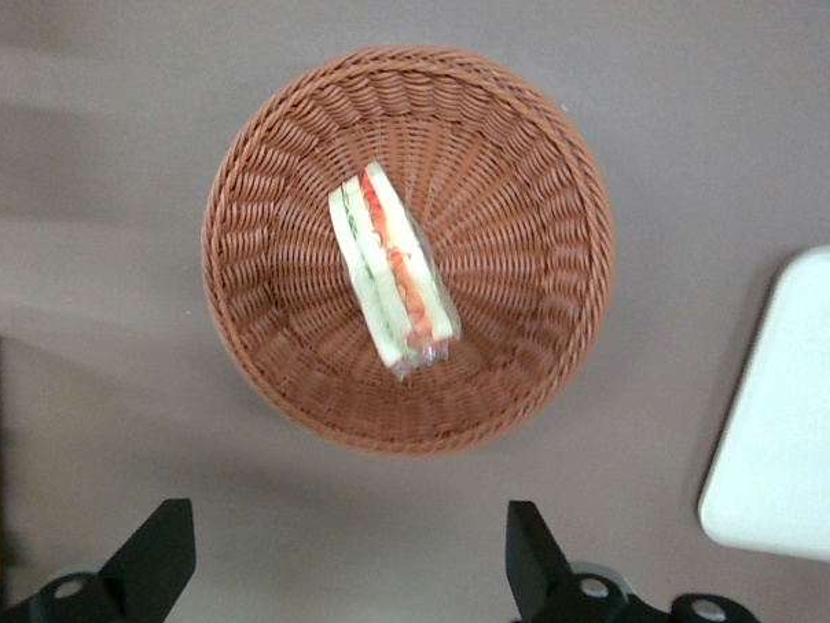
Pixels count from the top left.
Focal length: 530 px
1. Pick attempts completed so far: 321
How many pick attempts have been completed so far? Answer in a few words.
321 pick attempts
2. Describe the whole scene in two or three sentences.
A round reddish-brown wicker basket sits on a plain grey surface, seen from above, with a sandwich in clear wrapping inside it. A smooth white object with rounded corners is partly visible at the right edge. Two black gripper fingers reach in from the bottom of the view.
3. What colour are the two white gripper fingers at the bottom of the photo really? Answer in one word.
Black
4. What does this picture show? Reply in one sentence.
A wrapped sandwich lies in a round woven basket on a grey surface, with black gripper fingers at the bottom edge and part of a white object on the right.
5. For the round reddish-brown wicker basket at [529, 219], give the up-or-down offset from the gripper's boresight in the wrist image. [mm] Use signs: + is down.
-100
